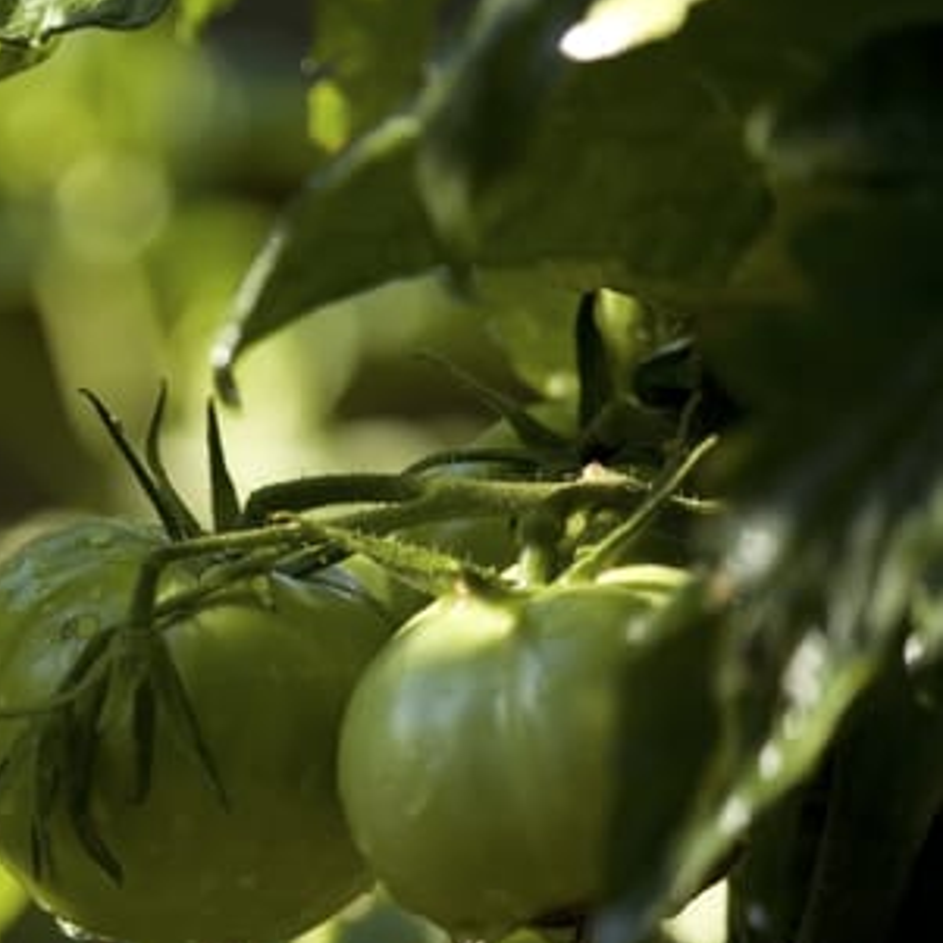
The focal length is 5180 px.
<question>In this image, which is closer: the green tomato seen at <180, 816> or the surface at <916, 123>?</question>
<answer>surface at <916, 123></answer>
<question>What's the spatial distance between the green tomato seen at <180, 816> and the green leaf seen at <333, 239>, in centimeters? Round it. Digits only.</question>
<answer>8</answer>
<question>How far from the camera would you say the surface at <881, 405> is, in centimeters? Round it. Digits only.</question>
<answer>55</answer>
